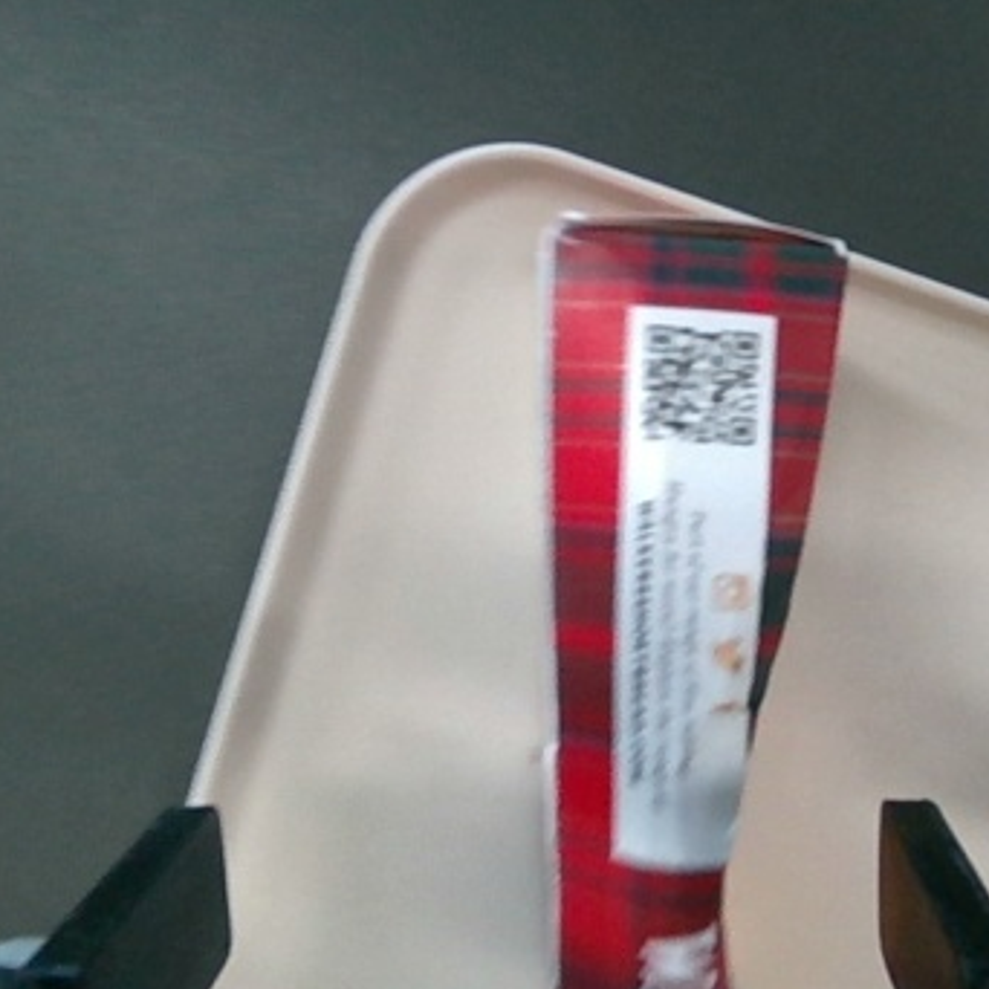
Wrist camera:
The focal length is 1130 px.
**The gripper needs to line up with the red cookie box at <678, 669>; what side-to-side move does that take, in centimeters?**
Right by 1.8 cm.

**In the picture from the camera on the wrist, what's the up/down difference between the red cookie box at <678, 669> and the gripper's direction line, in centimeters?**
Up by 2.9 cm.

